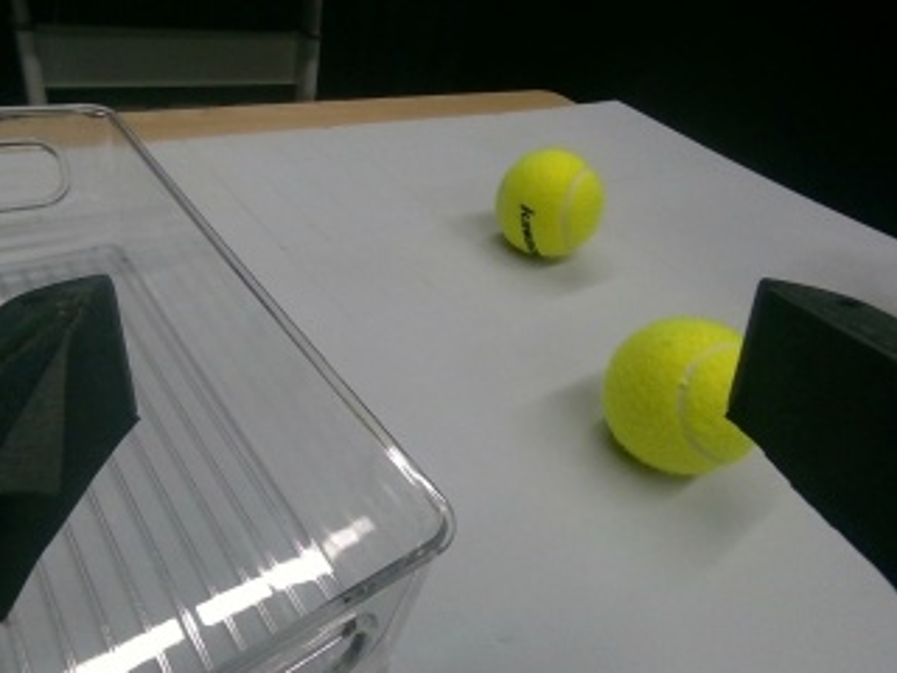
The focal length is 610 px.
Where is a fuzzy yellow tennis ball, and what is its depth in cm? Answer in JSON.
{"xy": [674, 363], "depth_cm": 23.9}
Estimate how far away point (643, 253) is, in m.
0.441
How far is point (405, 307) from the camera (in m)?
0.330
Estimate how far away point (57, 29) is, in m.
1.369
